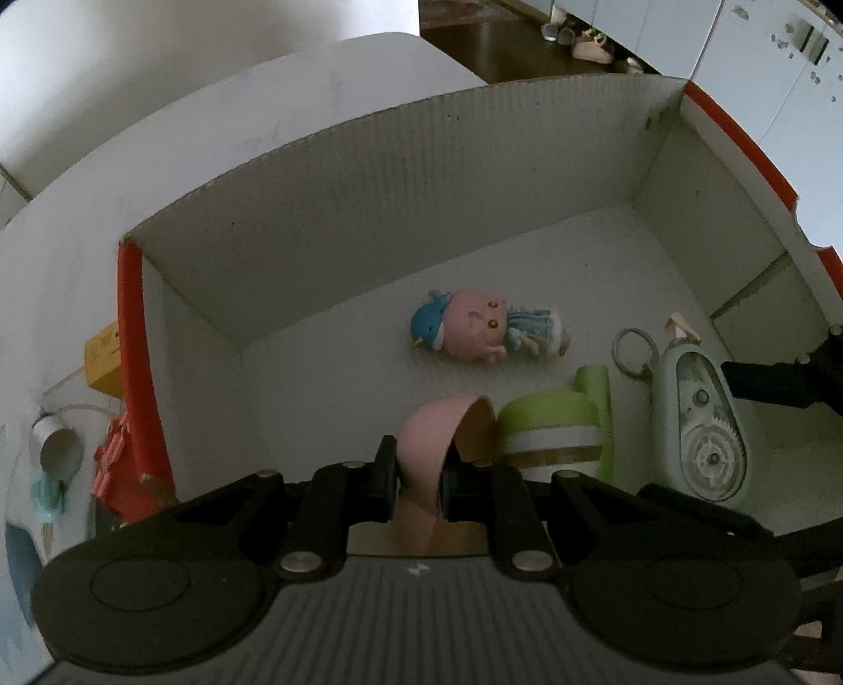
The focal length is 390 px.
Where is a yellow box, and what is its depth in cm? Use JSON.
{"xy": [104, 377], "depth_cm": 16.3}
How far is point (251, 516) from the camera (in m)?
0.070
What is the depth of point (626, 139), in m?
0.166
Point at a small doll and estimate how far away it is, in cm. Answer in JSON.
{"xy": [472, 324], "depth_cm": 16.5}
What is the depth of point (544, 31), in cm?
145.7
